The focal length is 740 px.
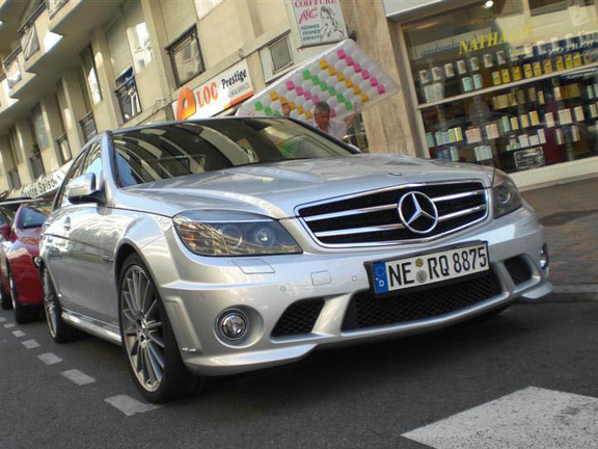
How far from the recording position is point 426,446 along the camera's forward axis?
2.70m

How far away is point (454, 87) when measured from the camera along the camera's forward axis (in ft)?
44.7

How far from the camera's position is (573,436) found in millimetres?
2593

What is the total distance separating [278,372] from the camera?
419 centimetres

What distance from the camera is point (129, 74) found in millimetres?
22224

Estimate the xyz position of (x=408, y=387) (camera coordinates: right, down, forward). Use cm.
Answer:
(52, 77, 351)

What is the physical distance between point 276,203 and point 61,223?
2.77 m

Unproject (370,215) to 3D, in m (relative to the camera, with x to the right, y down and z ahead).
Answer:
(0.34, -0.04, 3.58)

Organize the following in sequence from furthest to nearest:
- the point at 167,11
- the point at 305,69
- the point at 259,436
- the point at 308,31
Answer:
the point at 167,11 → the point at 308,31 → the point at 305,69 → the point at 259,436

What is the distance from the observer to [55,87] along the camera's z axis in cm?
3043

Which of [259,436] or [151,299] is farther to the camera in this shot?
[151,299]

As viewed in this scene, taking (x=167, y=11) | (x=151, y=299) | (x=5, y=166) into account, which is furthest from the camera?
(x=5, y=166)

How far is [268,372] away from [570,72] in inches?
410

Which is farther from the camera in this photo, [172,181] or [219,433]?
[172,181]

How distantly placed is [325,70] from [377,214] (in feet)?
20.8

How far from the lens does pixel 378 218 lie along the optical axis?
3593 millimetres

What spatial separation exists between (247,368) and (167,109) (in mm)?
17064

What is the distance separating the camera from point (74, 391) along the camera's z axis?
473 centimetres

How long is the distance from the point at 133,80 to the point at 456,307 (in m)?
19.8

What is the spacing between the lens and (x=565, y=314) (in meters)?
4.65

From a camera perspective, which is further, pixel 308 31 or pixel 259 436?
pixel 308 31

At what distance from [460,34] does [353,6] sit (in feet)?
6.59

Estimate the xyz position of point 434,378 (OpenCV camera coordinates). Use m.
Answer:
(0.66, 0.75, 3.58)
